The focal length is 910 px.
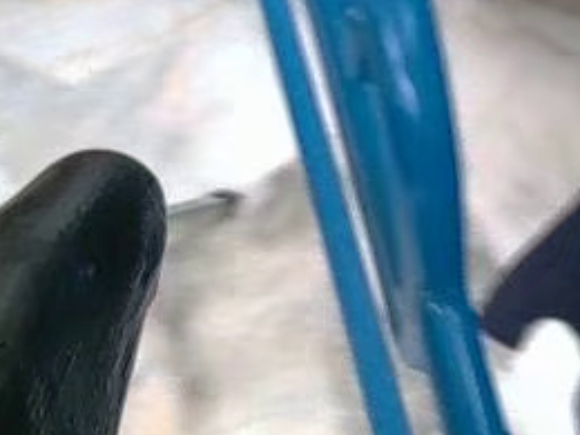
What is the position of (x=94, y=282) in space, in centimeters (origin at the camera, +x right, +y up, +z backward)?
(-1.8, -0.6, -8.5)

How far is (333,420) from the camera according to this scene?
818 mm

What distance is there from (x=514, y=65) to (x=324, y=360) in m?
0.383

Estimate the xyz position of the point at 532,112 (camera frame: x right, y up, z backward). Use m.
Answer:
(0.256, 0.111, -0.935)

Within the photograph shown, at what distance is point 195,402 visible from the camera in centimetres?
83.4

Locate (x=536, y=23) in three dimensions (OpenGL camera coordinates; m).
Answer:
(0.278, 0.219, -0.988)

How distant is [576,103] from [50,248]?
92.3cm

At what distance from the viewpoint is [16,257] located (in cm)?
7.8

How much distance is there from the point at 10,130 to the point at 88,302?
929mm

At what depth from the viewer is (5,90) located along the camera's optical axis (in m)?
0.989

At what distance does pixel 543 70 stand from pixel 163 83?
1.345 ft

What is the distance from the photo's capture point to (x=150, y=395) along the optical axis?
0.840 m

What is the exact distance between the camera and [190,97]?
97.4 centimetres

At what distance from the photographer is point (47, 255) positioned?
8.0 cm

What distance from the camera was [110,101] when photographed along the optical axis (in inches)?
38.43

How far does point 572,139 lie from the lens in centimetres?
91.7
